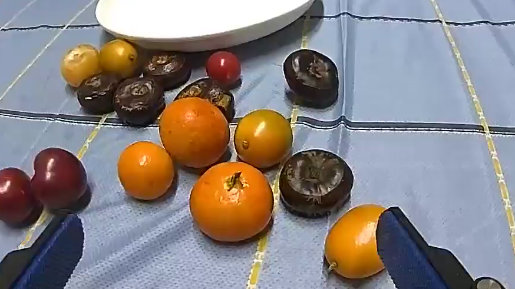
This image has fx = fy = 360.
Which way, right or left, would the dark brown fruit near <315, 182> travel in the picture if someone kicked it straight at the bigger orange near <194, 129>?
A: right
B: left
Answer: B: left
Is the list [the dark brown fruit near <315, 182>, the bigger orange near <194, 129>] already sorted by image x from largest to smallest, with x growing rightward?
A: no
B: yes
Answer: B: yes
